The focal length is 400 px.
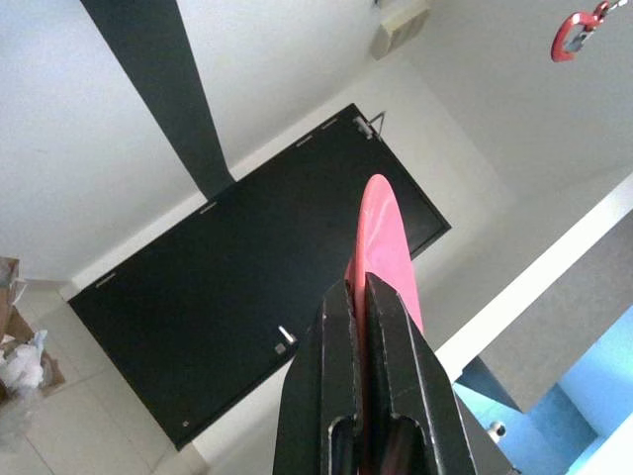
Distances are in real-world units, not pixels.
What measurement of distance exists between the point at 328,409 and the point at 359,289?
37 mm

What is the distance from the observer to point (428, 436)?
0.064 m

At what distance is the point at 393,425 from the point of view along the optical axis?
0.067 meters

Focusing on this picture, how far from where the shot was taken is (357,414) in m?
0.068

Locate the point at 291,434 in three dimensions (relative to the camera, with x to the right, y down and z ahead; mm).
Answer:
(-5, 33, 67)

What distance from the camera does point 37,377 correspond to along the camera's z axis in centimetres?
113.9

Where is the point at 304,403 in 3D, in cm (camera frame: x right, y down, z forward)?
(-0.3, 3.0, 7.1)

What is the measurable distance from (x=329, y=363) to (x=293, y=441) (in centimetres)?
1.6

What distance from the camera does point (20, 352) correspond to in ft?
3.525

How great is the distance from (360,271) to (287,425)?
46 mm

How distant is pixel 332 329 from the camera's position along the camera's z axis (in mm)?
85

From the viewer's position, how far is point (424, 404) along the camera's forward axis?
0.225ft

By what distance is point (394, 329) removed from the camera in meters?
0.084
